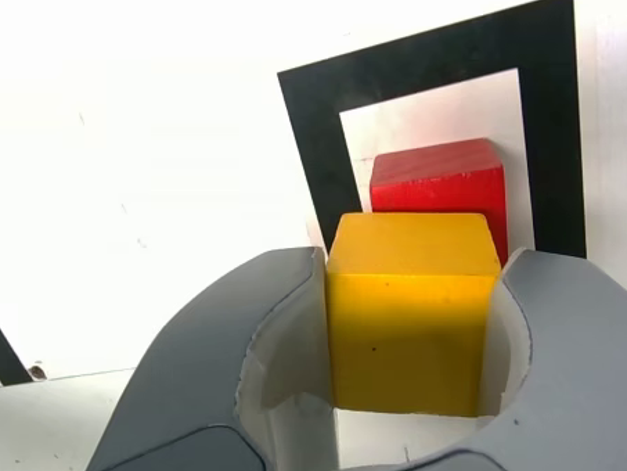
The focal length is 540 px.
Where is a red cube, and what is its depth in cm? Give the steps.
Pixel: (458, 175)
Endpoints: (373, 206), (504, 200)
Apparent size = √((504 − 373)² + (206 − 200)²) = 131 px
Actual size ≈ 3.6 cm
Depth = focal length × actual size ÷ apparent size = 540 × 3.6 ÷ 131 = 14.8 cm
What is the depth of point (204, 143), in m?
0.205
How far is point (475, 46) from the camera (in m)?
0.177
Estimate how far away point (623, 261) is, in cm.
20.4
